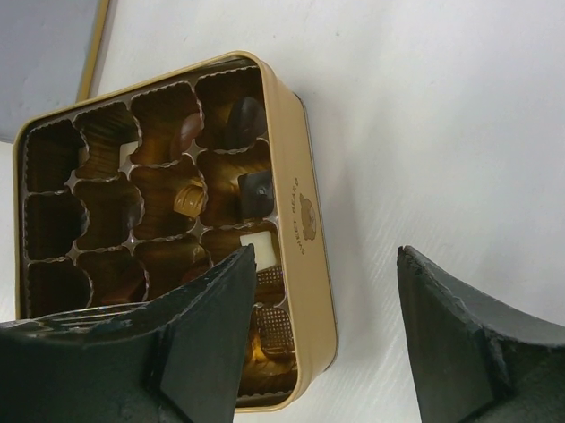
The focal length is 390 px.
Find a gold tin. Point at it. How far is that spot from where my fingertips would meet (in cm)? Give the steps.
Where the fingertips would meet: pixel (325, 253), depth ≈ 15.0 cm
Gold tin: pixel (156, 250), depth ≈ 21.6 cm
Ahead = object depth - fingertip depth = 21.6 - 15.0 = 6.6 cm
Right of the fingertips ≈ -9.5 cm
Down from the fingertips ≈ 0.6 cm
Distance = sqrt(ahead^2 + right^2 + down^2) = sqrt(6.6^2 + (-9.5)^2 + 0.6^2) = 11.6 cm
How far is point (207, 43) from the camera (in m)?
0.276
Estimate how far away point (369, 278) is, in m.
0.227
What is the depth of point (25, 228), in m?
0.238
